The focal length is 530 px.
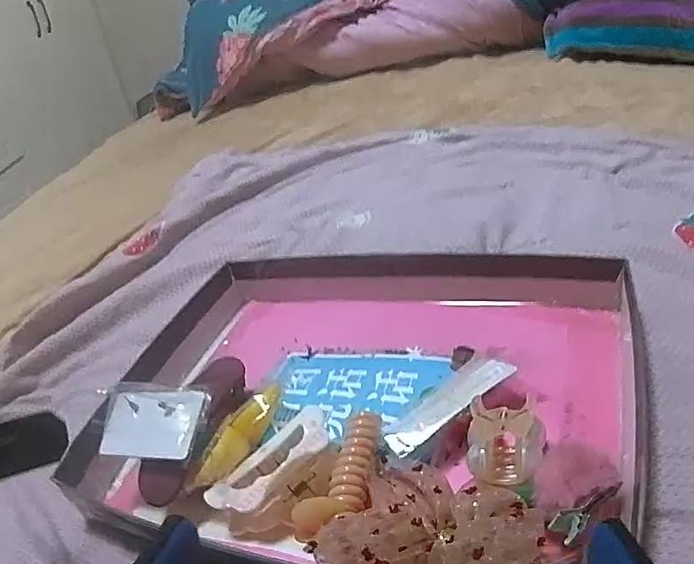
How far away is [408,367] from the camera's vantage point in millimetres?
313

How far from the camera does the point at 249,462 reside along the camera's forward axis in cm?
24.7

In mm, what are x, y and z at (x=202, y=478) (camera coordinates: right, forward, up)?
(-74, 244, -95)

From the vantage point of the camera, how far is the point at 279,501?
0.752 feet

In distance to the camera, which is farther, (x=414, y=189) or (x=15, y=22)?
(x=15, y=22)

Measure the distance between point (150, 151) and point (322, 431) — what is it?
1118 mm

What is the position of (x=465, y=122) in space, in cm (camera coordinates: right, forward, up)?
(16.2, 72.6, 23.3)

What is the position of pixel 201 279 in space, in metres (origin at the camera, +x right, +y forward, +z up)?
(-0.133, 0.476, 0.005)

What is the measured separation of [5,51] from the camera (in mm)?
1970

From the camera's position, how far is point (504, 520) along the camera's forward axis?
0.533 ft

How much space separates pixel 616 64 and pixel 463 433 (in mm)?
979

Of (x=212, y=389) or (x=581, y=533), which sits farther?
(x=212, y=389)

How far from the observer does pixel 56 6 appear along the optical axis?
2194mm

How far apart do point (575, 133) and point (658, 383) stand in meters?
0.412

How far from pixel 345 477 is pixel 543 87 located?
0.804 meters

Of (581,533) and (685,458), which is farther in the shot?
(685,458)

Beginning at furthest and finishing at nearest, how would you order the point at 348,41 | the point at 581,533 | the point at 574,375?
the point at 348,41 > the point at 574,375 > the point at 581,533

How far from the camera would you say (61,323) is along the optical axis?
48.2cm

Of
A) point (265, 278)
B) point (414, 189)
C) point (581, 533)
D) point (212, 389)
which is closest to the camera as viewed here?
point (581, 533)

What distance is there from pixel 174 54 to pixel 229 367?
2.601 m

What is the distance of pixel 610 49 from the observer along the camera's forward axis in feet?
3.079

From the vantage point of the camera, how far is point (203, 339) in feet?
1.296

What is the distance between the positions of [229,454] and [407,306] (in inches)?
6.80
